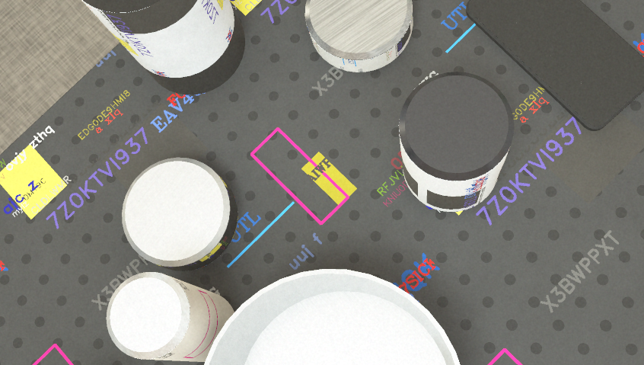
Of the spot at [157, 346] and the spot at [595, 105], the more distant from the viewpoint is the spot at [595, 105].
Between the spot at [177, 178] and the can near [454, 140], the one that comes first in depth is the can near [454, 140].
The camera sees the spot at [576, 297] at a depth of 0.578m.
